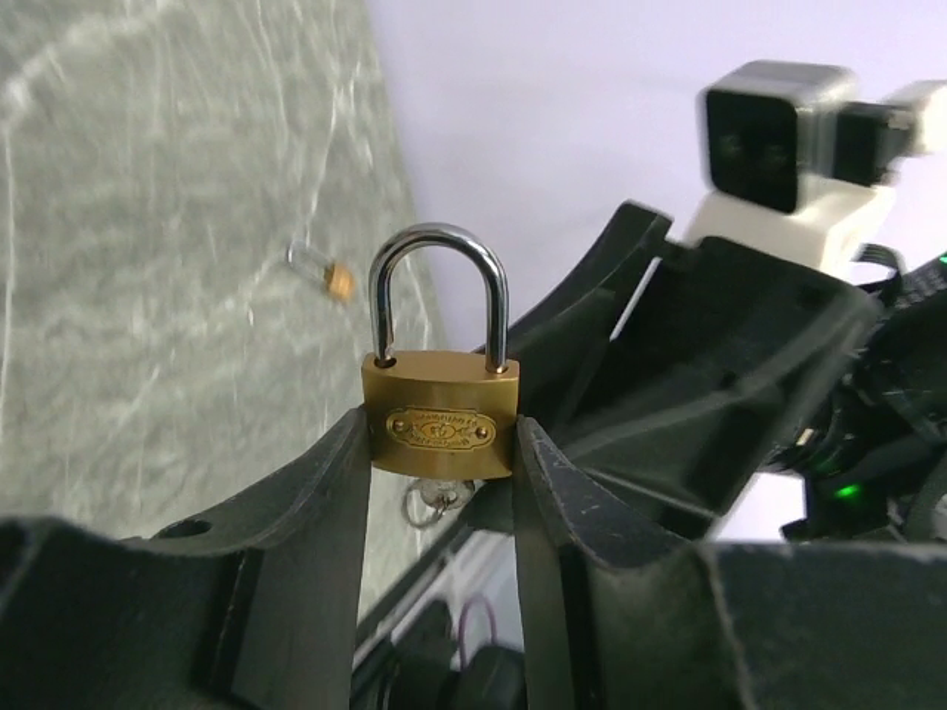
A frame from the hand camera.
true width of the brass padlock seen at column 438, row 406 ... 0.03 m.
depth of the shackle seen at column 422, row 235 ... 0.12 m.
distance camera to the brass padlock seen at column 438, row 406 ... 0.14 m.
